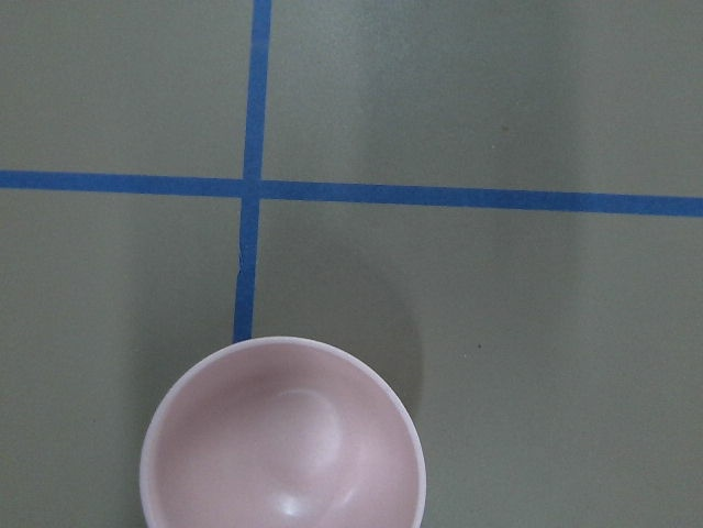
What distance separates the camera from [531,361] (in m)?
0.272

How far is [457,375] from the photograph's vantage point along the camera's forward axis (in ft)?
0.897

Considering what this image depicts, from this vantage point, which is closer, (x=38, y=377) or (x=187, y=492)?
(x=187, y=492)

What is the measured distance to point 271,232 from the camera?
0.913 ft

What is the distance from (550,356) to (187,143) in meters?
0.230

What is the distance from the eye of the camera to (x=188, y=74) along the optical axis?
0.281 metres

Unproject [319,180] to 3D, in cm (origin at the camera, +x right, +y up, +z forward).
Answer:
(-1.8, 4.5, 27.8)

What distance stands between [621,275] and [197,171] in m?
0.237

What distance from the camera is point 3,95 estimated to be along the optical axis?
0.285 meters

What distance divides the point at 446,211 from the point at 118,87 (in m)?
0.195

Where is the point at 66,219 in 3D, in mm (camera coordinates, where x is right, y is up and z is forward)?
(-160, 24, 283)

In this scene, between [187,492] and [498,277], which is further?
[498,277]

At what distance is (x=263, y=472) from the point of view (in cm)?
26.7

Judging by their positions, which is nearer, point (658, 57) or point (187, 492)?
point (187, 492)

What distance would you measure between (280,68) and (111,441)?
0.743 feet

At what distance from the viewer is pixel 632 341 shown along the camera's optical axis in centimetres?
26.9

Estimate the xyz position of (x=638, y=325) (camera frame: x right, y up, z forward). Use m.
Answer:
(0.153, -0.033, 0.269)

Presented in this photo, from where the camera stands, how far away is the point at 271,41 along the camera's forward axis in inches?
11.01

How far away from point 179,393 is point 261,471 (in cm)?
7.5

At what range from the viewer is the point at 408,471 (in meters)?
0.225

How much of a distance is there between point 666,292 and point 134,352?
290 millimetres
